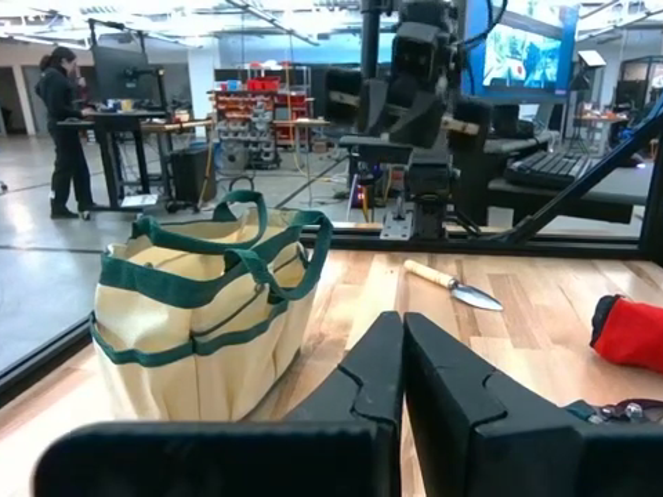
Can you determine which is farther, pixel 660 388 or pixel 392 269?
pixel 392 269

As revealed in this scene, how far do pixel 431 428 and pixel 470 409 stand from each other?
19 mm

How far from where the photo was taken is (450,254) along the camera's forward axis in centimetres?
66.4

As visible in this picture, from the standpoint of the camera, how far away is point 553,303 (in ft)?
1.710

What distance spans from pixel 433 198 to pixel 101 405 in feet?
1.664

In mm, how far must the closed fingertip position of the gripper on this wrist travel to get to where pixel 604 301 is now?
407

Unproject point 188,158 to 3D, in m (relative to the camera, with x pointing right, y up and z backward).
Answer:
(-1.116, 0.711, -3.598)

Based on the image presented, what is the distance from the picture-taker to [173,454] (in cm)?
3.6

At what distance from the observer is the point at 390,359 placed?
78mm

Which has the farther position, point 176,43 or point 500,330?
point 176,43

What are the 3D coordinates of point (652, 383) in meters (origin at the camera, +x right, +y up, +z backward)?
(0.288, -0.121, -0.377)

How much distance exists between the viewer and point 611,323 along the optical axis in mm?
412

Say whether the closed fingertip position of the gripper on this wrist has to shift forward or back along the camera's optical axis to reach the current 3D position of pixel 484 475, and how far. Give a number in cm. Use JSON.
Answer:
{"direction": "back", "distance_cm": 5.4}

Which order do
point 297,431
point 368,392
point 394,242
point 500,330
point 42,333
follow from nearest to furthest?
point 297,431 → point 368,392 → point 500,330 → point 394,242 → point 42,333

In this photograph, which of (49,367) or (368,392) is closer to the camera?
(368,392)

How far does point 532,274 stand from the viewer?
0.593 m

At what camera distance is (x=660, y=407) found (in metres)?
0.344

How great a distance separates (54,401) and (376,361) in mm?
405

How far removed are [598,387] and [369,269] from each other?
1.052 ft

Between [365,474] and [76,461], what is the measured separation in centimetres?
2.3

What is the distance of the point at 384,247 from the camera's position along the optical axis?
2.284 feet

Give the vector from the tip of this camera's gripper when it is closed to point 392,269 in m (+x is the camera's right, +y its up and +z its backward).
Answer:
(0.069, -0.010, -0.512)

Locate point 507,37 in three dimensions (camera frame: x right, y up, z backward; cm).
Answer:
(45.7, 54.7, -113.0)

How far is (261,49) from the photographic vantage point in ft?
13.871

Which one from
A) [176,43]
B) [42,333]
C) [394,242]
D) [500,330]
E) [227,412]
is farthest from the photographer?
[176,43]

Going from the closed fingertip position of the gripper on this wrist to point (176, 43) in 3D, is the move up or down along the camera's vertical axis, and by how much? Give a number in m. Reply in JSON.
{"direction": "up", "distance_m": 1.902}

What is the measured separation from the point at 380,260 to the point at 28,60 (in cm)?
516.0
